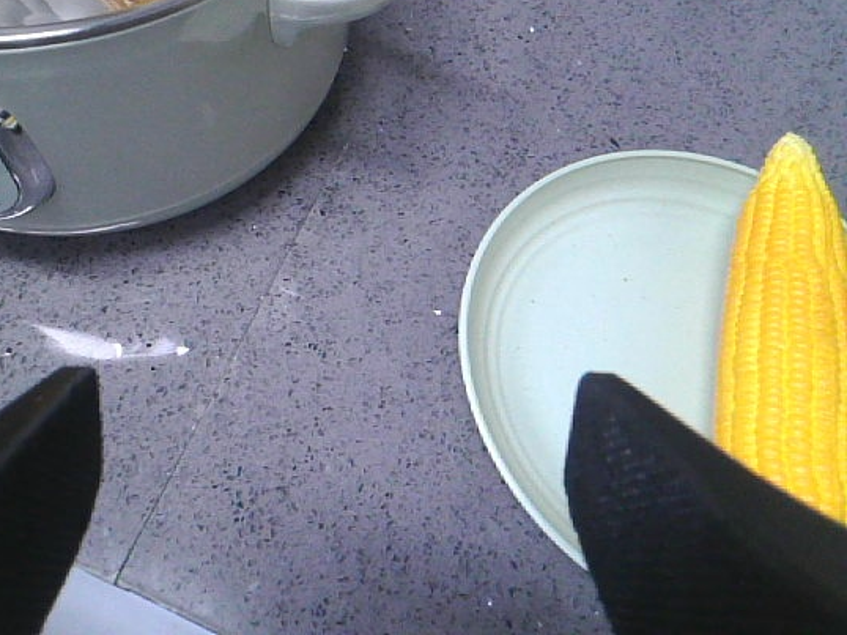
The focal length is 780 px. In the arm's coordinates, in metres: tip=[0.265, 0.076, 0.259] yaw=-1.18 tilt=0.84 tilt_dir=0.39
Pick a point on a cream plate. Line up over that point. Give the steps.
Cream plate: pixel (600, 268)
Where the gripper would land: (328, 549)
Offset right in the image ~ 0.121 m
Offset up in the image ~ 0.120 m
Image right, in the arm's axes = (cos(yaw), sin(yaw)) = (cos(-1.18), sin(-1.18)) = (0.381, -0.925)
Image up, in the arm's axes = (-sin(yaw), cos(yaw)) = (0.925, 0.381)
Move = offset right * image right + offset up * image up = 0.121 * (0.381, -0.925) + 0.120 * (0.925, 0.381) = (0.157, -0.066) m
Target = tip + move = (0.265, 0.076) + (0.157, -0.066) = (0.422, 0.010) m
Distance to move = sqrt(0.157**2 + (-0.066)**2) = 0.170 m
Lined up already (within 0.02 m)? 0.170 >= 0.02, so no
